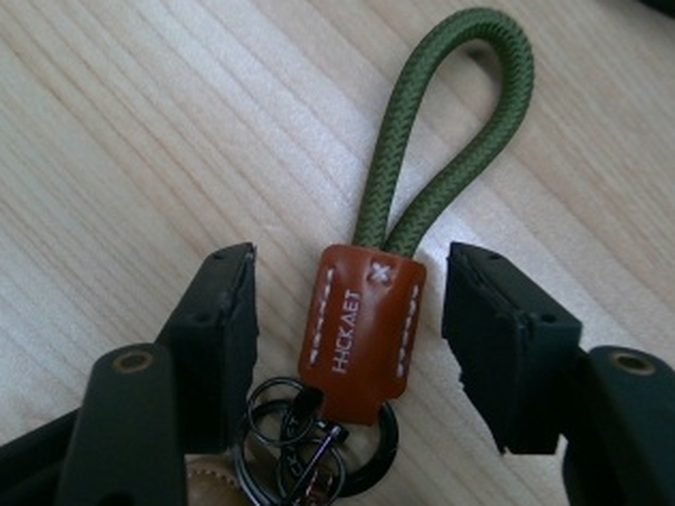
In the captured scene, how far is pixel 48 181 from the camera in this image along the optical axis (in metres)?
0.11

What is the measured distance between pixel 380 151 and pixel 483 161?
1.00 inches

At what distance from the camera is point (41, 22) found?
0.12 meters

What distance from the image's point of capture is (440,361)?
0.12 m

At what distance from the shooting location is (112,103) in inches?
4.52

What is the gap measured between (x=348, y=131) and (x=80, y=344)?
85 mm

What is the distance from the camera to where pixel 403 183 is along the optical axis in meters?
0.12

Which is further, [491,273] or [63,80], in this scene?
[63,80]

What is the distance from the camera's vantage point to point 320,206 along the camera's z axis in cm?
11.7

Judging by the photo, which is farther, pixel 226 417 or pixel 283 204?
pixel 283 204

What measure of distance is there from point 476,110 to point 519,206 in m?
0.03

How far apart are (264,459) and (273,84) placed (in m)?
0.09

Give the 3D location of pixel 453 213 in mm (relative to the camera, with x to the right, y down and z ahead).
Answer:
(29, -10, 119)

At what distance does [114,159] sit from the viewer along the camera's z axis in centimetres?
11.4

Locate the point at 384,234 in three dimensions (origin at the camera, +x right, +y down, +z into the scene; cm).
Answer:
(1.1, -0.4, 11.1)

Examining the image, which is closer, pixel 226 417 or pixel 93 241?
pixel 226 417

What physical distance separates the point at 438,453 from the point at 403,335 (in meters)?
0.03

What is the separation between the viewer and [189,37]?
0.12 meters

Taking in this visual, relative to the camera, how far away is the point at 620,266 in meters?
0.12

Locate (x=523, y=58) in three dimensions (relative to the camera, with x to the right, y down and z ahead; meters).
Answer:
(0.045, -0.047, 0.114)
